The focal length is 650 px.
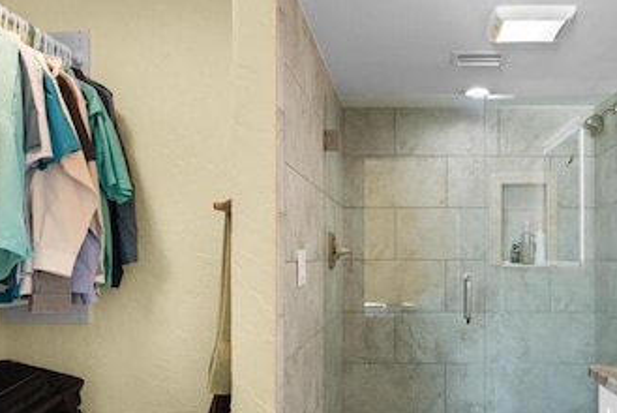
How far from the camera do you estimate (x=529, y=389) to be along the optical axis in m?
3.01

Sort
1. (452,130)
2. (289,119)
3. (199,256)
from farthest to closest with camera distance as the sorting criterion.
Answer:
(452,130) → (199,256) → (289,119)

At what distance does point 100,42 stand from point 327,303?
1.47 metres

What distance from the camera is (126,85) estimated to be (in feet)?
9.58

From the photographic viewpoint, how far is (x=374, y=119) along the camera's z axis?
3.60 meters

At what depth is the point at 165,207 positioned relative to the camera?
2852 mm

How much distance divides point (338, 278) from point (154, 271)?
0.93 m

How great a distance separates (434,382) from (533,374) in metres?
0.53

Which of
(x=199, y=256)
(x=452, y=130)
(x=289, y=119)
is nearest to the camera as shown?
(x=289, y=119)

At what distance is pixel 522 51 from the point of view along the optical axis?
273 cm

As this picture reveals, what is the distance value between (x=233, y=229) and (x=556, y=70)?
1814mm

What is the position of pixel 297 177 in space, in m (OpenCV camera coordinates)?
(-0.03, -0.10, 2.33)

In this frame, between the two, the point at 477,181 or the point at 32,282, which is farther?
the point at 477,181

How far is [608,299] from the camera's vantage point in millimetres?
2916

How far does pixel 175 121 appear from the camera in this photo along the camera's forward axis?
2881 millimetres

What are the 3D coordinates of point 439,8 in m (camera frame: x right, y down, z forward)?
(0.48, -0.71, 2.39)

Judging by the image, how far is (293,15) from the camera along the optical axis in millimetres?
2319

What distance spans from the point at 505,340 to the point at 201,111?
1768 mm

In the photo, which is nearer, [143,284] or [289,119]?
[289,119]

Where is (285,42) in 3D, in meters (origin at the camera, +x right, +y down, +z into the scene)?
(-0.06, -0.52, 2.19)

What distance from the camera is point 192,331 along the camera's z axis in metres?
2.80

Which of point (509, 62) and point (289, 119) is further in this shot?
point (509, 62)

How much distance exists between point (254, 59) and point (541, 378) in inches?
81.3
